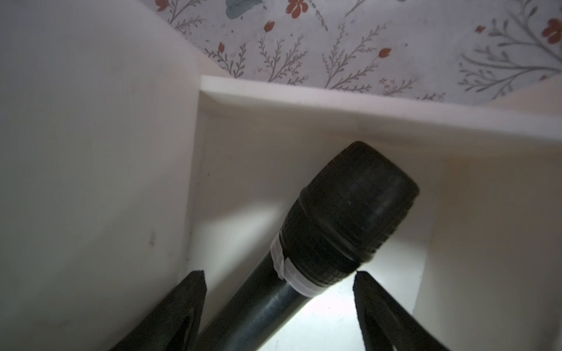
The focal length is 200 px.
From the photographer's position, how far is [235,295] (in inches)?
4.33

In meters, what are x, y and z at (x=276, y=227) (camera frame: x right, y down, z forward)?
(-0.002, 0.038, 0.147)

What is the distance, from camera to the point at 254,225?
151 millimetres

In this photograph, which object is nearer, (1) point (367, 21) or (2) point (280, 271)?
(2) point (280, 271)

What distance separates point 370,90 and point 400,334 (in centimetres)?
11.9

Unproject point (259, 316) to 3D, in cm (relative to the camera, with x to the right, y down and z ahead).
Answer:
(-1.0, 6.9, 10.0)

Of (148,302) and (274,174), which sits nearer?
(148,302)

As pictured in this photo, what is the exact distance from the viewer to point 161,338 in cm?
6.3

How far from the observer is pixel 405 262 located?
0.410 feet

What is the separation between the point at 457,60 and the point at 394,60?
0.03 m

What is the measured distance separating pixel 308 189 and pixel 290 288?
1.81 inches

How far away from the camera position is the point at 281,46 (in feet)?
0.47

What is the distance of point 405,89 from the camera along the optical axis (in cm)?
12.2

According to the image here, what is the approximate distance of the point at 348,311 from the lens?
13.6 centimetres

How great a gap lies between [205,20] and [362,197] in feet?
0.59

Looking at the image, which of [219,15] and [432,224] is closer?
[432,224]

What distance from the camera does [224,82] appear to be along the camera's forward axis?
0.08 metres
